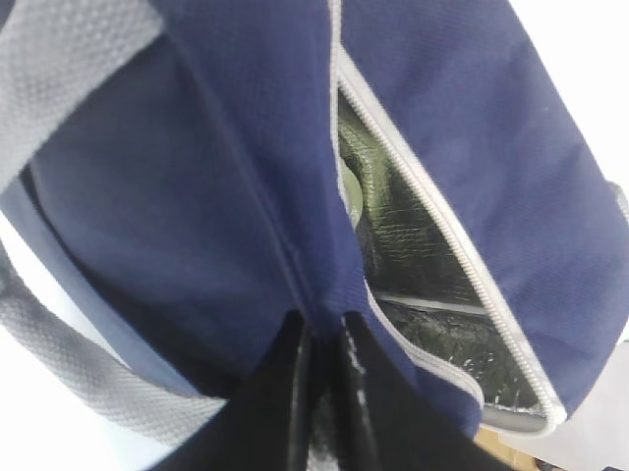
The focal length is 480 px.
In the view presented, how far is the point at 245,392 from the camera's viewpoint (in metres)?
0.082

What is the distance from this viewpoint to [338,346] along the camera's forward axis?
9.7 centimetres

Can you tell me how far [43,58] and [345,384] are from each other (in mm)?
82

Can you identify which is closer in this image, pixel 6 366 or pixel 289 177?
pixel 289 177

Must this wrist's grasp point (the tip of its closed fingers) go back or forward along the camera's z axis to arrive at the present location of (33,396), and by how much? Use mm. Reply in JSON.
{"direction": "forward", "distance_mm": 122}

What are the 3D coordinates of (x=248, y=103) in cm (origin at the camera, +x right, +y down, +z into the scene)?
(-1.2, -2.1, 8.9)

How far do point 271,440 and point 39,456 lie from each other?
0.235 m

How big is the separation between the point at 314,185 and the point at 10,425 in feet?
0.757

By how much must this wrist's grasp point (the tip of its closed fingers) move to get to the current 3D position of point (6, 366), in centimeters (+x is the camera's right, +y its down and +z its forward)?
(-15.2, 3.6, 11.6)

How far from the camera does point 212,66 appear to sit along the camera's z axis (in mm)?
86

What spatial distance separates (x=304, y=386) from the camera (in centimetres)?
9.0

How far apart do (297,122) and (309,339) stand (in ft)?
0.148

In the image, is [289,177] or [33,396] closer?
[289,177]

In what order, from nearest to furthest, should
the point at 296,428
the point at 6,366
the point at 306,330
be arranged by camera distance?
the point at 296,428
the point at 306,330
the point at 6,366

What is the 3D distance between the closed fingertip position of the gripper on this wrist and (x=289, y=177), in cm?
5.1

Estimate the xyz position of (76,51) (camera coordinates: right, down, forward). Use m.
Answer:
(-0.043, -0.031, 0.089)

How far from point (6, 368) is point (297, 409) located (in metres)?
0.218

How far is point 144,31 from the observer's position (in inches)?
3.42

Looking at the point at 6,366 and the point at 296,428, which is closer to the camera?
the point at 296,428

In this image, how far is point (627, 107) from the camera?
567 mm

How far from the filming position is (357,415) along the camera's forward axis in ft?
0.254

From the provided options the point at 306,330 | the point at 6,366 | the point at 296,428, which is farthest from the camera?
the point at 6,366

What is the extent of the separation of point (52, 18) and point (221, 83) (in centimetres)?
3.1

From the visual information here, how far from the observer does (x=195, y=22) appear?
0.085 meters

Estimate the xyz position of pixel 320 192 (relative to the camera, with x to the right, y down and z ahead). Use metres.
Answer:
(0.001, -0.005, 0.096)

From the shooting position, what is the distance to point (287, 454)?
0.065 metres
